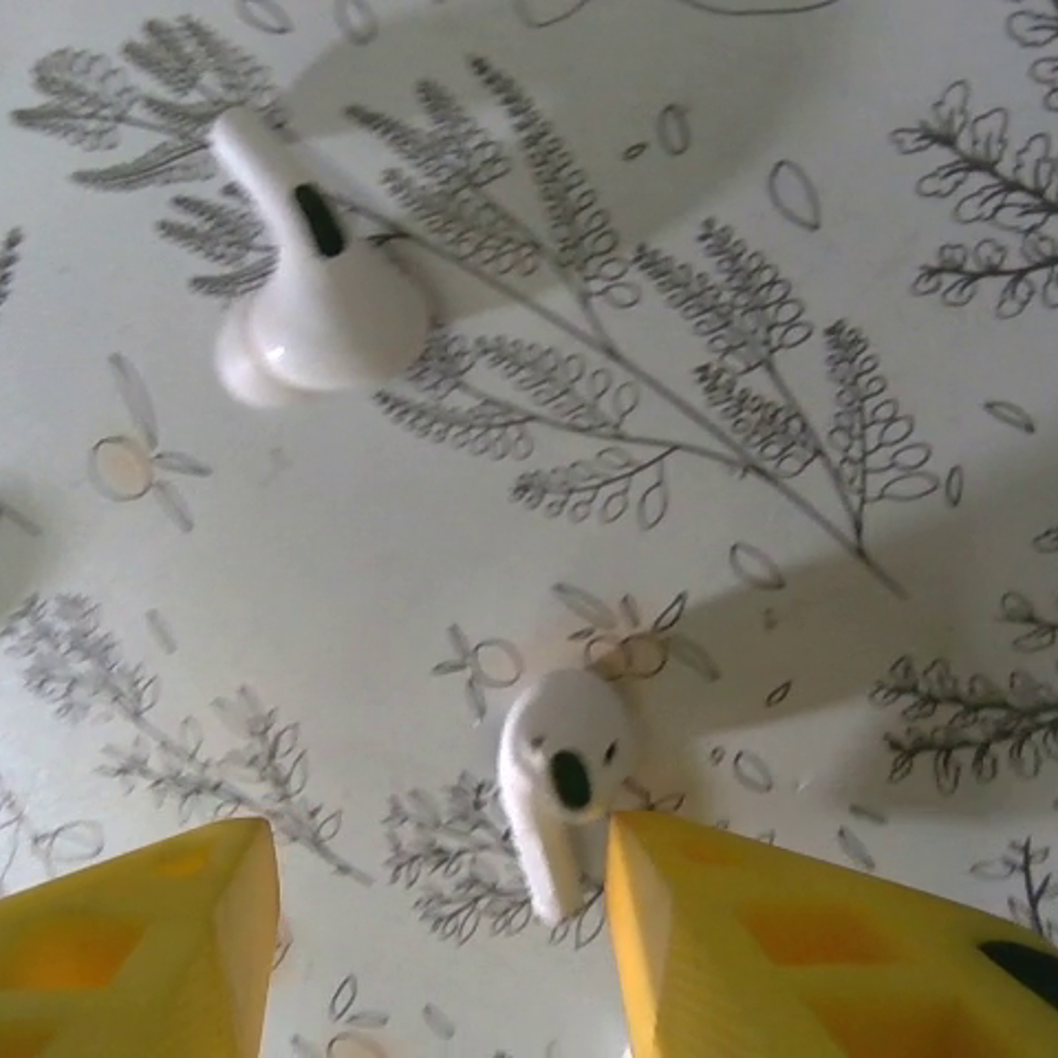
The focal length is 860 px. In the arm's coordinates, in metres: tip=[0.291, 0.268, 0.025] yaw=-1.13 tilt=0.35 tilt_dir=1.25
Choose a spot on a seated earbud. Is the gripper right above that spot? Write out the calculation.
Seated earbud: at (569, 737)
Spot straight below the gripper: (468, 798)
Error right in the image ≈ 0.013 m
Error up in the image ≈ 0.011 m
Image right, in the arm's axes = (cos(yaw), sin(yaw)) = (cos(-1.13), sin(-1.13)) = (0.427, -0.904)
Image up, in the arm's axes = (-sin(yaw), cos(yaw)) = (0.904, 0.427)
Move = error right * image right + error up * image up = 0.013 * (0.427, -0.904) + 0.011 * (0.904, 0.427) = (0.015, -0.007) m
Goal = tip + move = (0.291, 0.268) + (0.015, -0.007) = (0.306, 0.261) m
Distance to move = sqrt(0.015^2 + (-0.007)^2) = 0.017 m
Lined up (within 0.02 m)? 0.017 < 0.02, so yes
